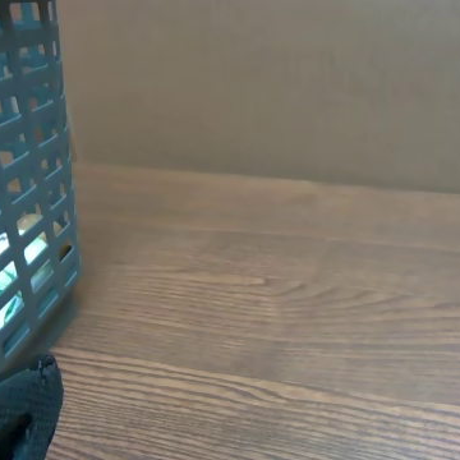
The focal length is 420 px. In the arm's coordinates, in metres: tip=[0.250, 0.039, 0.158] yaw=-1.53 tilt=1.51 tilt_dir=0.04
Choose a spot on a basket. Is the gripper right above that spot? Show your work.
Basket: at (5, 253)
Where the gripper would land: below the picture
Gap right in the picture ≈ -0.154 m
Gap up in the picture ≈ 0.136 m
Picture right, in the arm's axes = (cos(yaw), sin(yaw)) = (cos(-1.53), sin(-1.53)) = (0.041, -0.999)
Picture up, in the arm's axes = (-sin(yaw), cos(yaw)) = (0.999, 0.041)
Move = gap right × picture right + gap up × picture up = -0.154 × (0.041, -0.999) + 0.136 × (0.999, 0.041) = (0.130, 0.159) m
New position = tip + move = (0.250, 0.039) + (0.130, 0.159) = (0.380, 0.198) m
Distance to move = √(0.130² + 0.159²) = 0.205 m
Lined up (within 0.02 m)? 0.205 ≥ 0.02, so no
